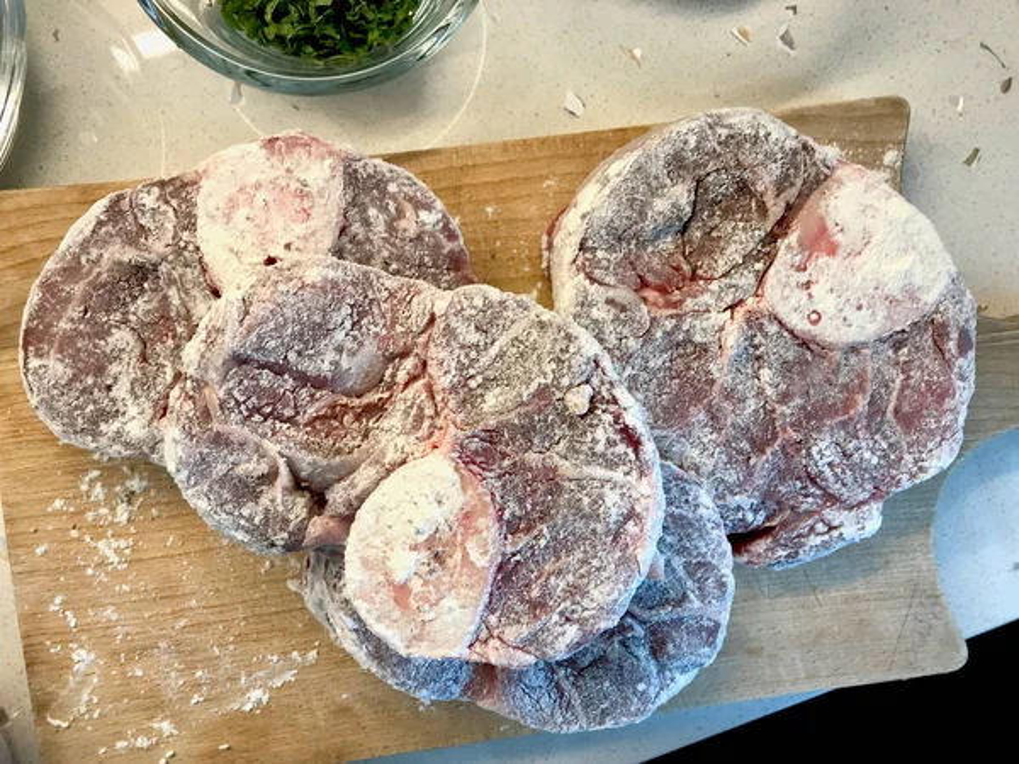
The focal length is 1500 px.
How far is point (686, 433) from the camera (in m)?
0.404
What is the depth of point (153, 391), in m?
0.399
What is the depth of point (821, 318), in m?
0.400
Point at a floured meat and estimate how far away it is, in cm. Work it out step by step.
Location: (425, 457)
Edge pixels: (191, 345), (649, 562)
Size in pixels = sqrt((649 - 191)**2 + (562 - 345)**2) = 507 px
Real size ~ 12.5 cm
Distance from the camera = focal length * real size / size in pixels = 1500 * 12.5 / 507 = 37.0 cm
